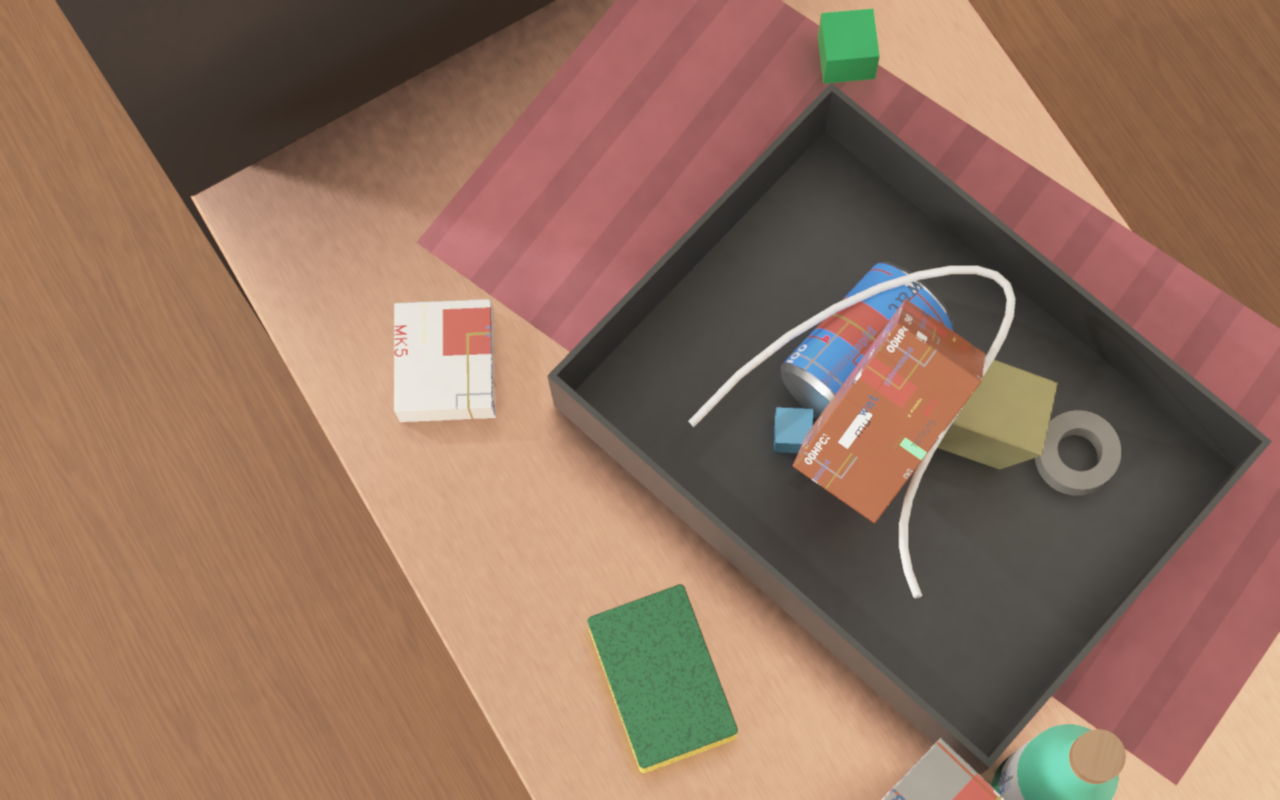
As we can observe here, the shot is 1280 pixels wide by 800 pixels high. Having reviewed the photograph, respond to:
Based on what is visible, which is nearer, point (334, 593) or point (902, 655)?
point (902, 655)

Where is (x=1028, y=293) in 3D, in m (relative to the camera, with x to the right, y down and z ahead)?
(0.285, -0.078, 1.494)

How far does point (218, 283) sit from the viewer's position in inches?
87.23

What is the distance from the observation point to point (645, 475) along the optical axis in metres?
1.435

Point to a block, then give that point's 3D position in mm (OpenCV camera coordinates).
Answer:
(791, 428), at (108, 20, 1450)

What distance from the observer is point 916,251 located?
1.513 metres

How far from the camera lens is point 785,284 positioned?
1508mm

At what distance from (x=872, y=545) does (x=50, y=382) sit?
3.589 ft

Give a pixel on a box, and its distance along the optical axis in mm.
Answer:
(444, 360), 1471 mm

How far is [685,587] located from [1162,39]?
112.5cm

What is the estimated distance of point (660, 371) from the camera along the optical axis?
1492 mm

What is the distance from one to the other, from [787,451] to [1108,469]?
228 mm

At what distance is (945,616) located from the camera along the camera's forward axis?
1.436m

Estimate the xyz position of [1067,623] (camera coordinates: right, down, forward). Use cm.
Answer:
(30.1, 15.7, 143.3)

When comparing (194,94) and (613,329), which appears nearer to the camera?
(613,329)

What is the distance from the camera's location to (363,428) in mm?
1488

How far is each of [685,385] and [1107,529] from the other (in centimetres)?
31.9

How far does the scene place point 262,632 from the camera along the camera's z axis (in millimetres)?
2107
